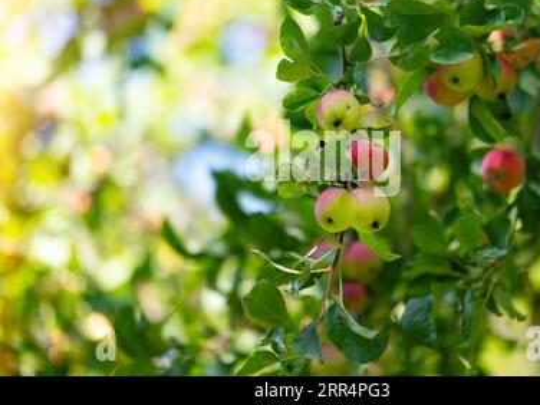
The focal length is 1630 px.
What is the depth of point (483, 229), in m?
1.852
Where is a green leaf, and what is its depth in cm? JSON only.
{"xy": [415, 19], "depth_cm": 165.8}
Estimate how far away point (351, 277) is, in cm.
211.7
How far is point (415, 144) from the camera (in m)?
2.404
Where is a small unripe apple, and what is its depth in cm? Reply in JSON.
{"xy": [503, 170], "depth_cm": 189.1}
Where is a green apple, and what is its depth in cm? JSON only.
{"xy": [461, 73], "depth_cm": 174.1}
